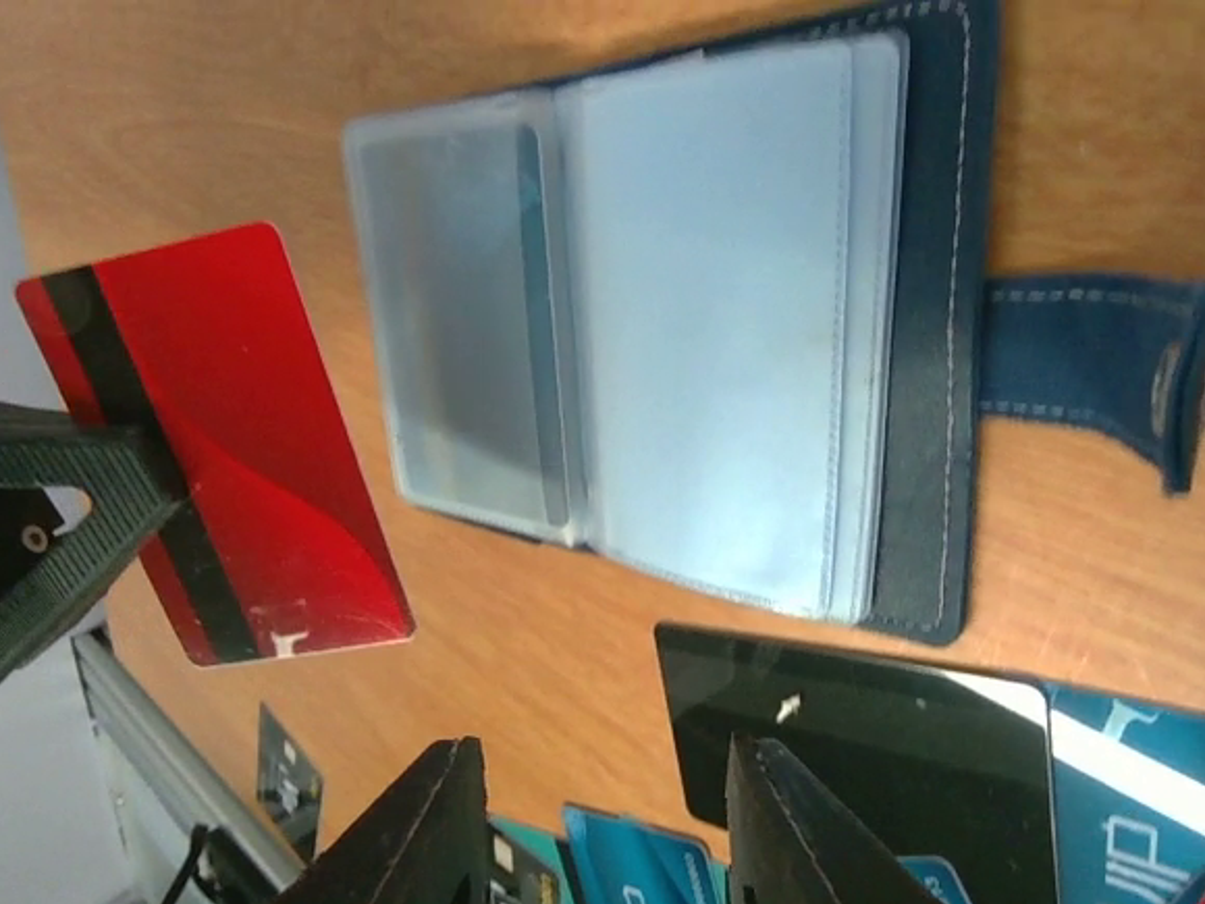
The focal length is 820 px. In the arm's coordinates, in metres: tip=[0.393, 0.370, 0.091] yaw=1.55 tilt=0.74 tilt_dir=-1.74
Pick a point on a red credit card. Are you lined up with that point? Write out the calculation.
Red credit card: pixel (183, 341)
Where the gripper would land, going straight down: (865, 588)
Offset right in the image ≈ -0.106 m
Offset up in the image ≈ 0.040 m
Image right, in the arm's axes = (cos(yaw), sin(yaw)) = (cos(1.55), sin(1.55)) = (0.021, 1.000)
Image up, in the arm's axes = (-sin(yaw), cos(yaw)) = (-1.000, 0.021)
Move = offset right · image right + offset up · image up = -0.106 · (0.021, 1.000) + 0.040 · (-1.000, 0.021) = (-0.042, -0.105) m
Target = tip + move = (0.393, 0.370) + (-0.042, -0.105) = (0.351, 0.265) m
Distance to move = √((-0.042)² + (-0.105)²) = 0.113 m
Lined up (within 0.02 m)? 0.113 ≥ 0.02, so no
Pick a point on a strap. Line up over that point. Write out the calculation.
Strap: pixel (1093, 352)
Where the gripper would land, going straight down: (865, 588)
Offset right in the image ≈ 0.026 m
Offset up in the image ≈ 0.044 m
Image right, in the arm's axes = (cos(yaw), sin(yaw)) = (cos(1.55), sin(1.55)) = (0.021, 1.000)
Image up, in the arm's axes = (-sin(yaw), cos(yaw)) = (-1.000, 0.021)
Move = offset right · image right + offset up · image up = 0.026 · (0.021, 1.000) + 0.044 · (-1.000, 0.021) = (-0.043, 0.027) m
Target = tip + move = (0.393, 0.370) + (-0.043, 0.027) = (0.350, 0.397) m
Distance to move = √((-0.043)² + 0.027²) = 0.051 m
Lined up to begin with (within 0.02 m)? 0.051 ≥ 0.02, so no
